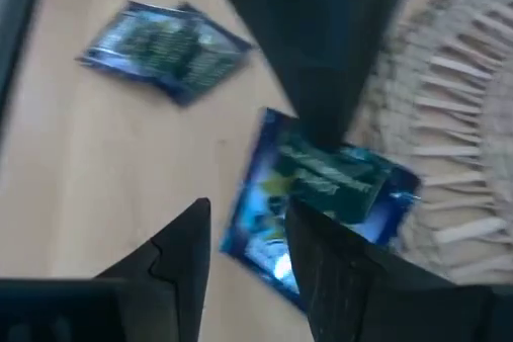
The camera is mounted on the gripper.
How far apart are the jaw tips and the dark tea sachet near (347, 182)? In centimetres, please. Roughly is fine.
4 cm away.
